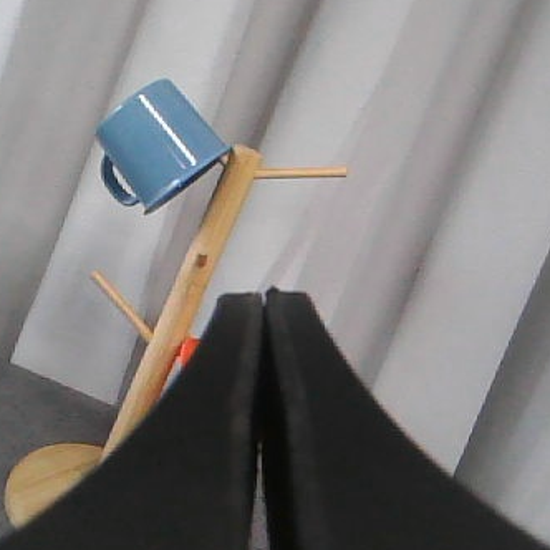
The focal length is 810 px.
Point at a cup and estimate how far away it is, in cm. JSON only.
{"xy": [158, 141], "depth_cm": 52.5}
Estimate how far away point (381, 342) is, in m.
0.76
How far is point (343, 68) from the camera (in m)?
0.69
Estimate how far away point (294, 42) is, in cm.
71.5
